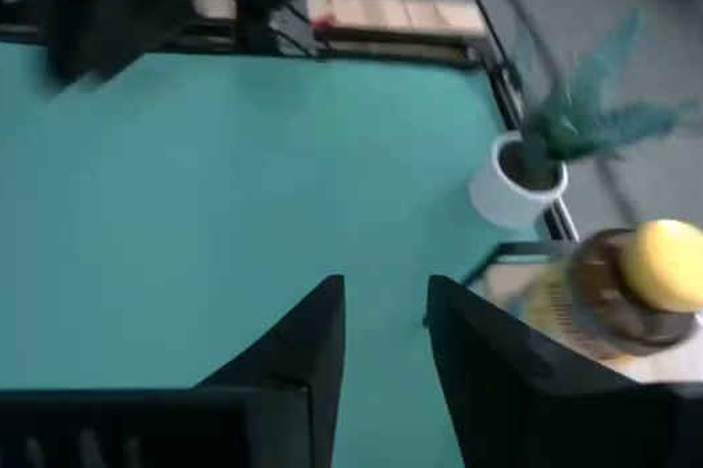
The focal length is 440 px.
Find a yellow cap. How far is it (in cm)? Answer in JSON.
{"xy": [638, 288], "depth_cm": 20.1}
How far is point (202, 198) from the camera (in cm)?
50.7
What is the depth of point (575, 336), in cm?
23.1
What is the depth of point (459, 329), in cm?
8.5
